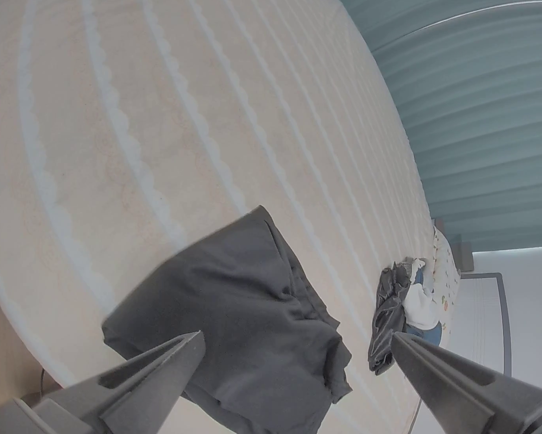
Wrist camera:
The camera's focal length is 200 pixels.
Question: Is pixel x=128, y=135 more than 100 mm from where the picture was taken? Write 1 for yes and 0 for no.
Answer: 1

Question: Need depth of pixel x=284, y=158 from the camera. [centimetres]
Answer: approximately 28.1 cm

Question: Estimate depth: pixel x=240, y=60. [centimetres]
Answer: approximately 26.0 cm

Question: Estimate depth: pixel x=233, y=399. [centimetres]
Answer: approximately 14.7 cm

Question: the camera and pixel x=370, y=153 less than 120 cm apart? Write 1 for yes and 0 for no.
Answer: 1

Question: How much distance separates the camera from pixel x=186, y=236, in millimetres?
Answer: approximately 180 mm

